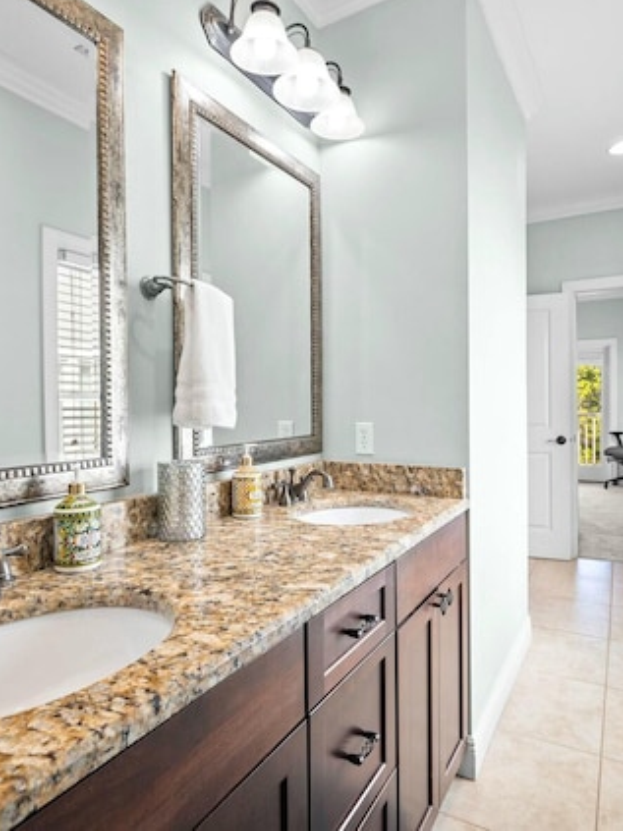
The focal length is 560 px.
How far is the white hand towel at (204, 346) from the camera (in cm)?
140.7
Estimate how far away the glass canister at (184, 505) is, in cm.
132.5
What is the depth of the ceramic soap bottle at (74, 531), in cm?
107.9
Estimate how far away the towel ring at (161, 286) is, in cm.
140.0
